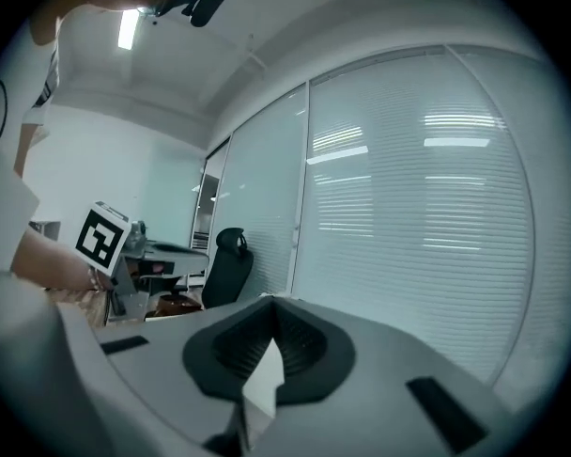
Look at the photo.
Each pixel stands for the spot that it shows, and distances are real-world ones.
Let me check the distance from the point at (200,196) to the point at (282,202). 171.6 centimeters
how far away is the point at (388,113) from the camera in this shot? 49.5 centimeters
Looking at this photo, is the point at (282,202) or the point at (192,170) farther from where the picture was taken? The point at (192,170)
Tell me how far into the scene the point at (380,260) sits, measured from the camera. 48.8 centimeters
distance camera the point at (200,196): 194.7 centimeters
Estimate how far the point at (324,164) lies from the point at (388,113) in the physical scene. 42.7 centimeters
